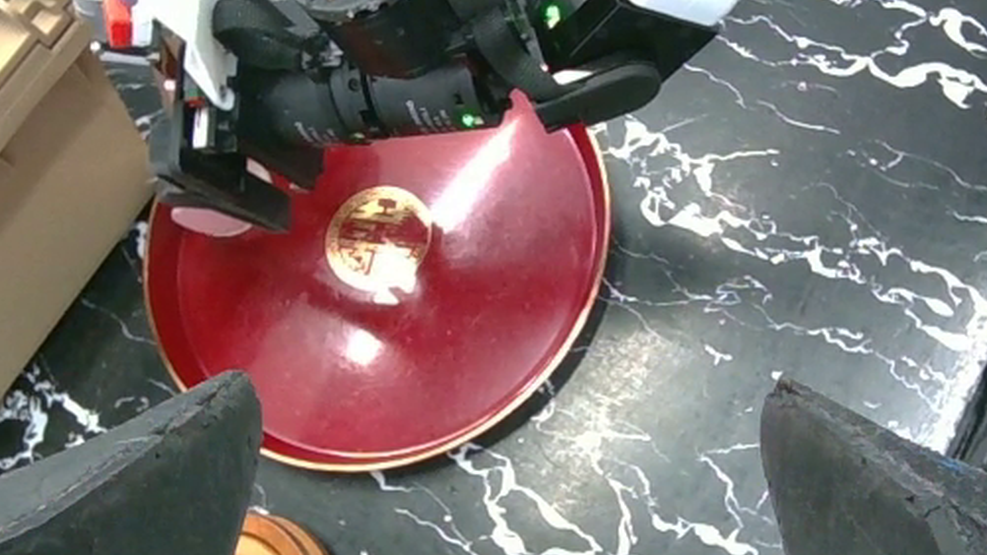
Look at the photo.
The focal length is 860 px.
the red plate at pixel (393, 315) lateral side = left
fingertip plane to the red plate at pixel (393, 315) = 246 mm
